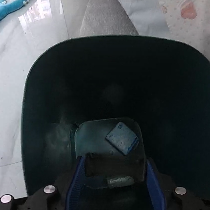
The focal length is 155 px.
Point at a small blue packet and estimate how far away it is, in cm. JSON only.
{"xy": [122, 140], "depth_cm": 38.2}
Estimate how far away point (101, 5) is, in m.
0.524
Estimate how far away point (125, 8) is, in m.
0.294
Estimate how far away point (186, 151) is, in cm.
24.7
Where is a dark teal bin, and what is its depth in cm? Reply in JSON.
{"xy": [128, 95], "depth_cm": 28.6}
